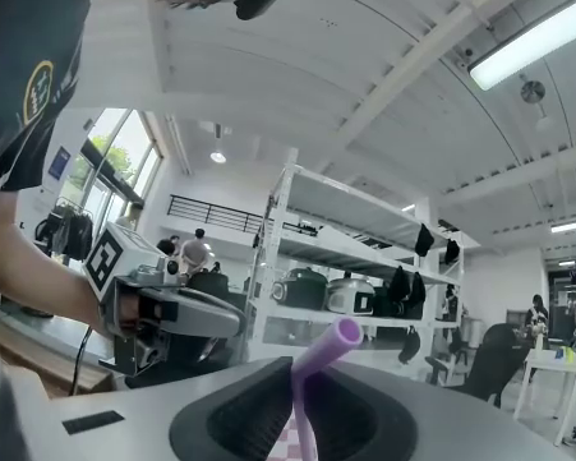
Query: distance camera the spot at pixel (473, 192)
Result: 6.6 feet
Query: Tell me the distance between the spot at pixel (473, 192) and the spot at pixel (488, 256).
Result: 8.6 feet
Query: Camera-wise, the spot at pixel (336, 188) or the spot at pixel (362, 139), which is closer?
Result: The spot at pixel (336, 188)
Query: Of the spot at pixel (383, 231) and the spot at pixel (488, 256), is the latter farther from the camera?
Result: Yes
